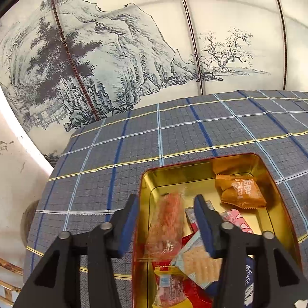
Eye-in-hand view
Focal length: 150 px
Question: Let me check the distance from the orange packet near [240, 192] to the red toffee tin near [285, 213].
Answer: 3 inches

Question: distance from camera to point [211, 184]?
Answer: 9 inches

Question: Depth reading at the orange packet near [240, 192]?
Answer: 6 inches

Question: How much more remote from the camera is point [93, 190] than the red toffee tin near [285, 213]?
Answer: 7 inches

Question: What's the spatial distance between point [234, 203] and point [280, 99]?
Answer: 19 inches

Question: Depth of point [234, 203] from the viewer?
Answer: 7 inches

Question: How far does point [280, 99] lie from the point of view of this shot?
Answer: 14 inches

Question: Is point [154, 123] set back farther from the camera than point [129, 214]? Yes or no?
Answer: yes

